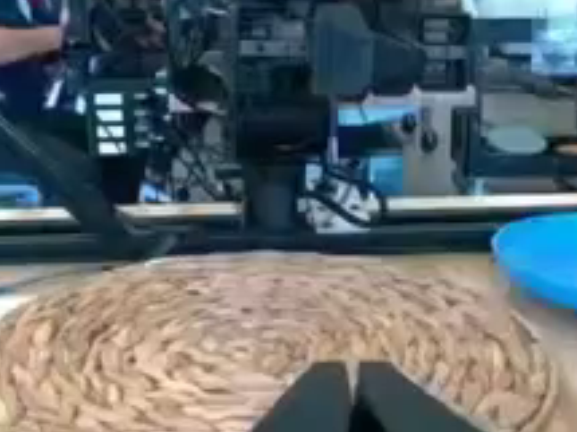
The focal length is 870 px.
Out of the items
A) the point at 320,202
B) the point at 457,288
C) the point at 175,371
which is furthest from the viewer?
the point at 320,202

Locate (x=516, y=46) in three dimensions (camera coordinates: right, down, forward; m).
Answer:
(0.755, -0.558, 2.937)

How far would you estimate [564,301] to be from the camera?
2.025ft

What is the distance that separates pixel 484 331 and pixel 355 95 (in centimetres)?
17.8

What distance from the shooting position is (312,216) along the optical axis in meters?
0.787

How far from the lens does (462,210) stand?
83.4 cm

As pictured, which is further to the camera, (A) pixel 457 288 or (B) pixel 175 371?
(A) pixel 457 288

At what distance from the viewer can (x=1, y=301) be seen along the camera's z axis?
0.669 m

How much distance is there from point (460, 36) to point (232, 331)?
270mm

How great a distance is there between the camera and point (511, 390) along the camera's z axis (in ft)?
1.648

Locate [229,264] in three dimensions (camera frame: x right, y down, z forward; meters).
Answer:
(-0.048, 0.039, 0.702)

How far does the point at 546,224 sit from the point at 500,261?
0.095 m

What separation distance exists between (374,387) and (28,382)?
453 mm

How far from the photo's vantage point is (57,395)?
49.8 centimetres

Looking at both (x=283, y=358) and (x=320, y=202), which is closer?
(x=283, y=358)

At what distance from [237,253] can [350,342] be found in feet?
0.742

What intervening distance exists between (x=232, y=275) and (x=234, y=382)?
6.96 inches

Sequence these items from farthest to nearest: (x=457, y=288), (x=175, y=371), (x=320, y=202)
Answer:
(x=320, y=202)
(x=457, y=288)
(x=175, y=371)

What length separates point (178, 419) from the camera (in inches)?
18.77

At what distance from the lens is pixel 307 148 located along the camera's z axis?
2.368 feet

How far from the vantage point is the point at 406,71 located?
55.7 cm

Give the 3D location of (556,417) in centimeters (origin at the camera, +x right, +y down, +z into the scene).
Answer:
(14.5, 10.9, 47.1)
